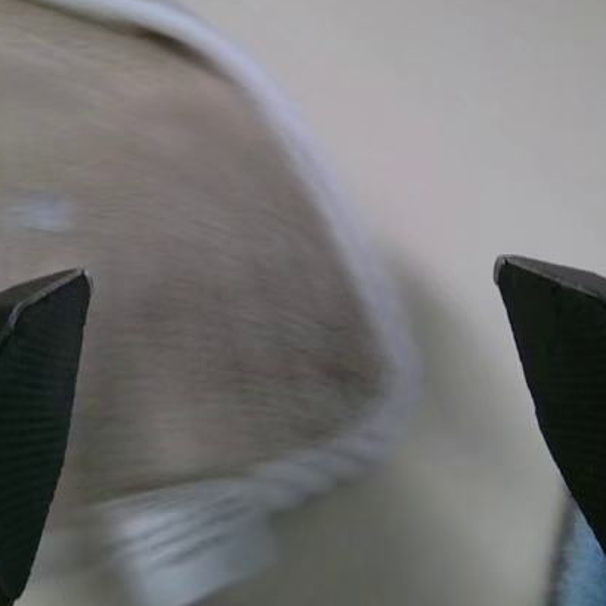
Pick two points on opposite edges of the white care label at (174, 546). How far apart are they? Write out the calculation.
True size: about 3.0 cm
Opposite edges: (122, 563), (266, 519)
Size in pixels = sqrt((266 - 122)^2 + (563 - 519)^2) = 151 px
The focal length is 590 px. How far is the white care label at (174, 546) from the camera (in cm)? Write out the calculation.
Depth = focal length * true size / size in pixels = 590 * 3.0 / 151 = 11.7 cm
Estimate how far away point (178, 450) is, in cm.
12.1
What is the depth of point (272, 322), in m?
0.143
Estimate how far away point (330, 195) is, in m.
0.174
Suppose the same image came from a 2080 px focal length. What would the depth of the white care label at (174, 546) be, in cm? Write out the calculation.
Depth = focal length * true size / size in pixels = 2080 * 3.0 / 151 = 41.3 cm
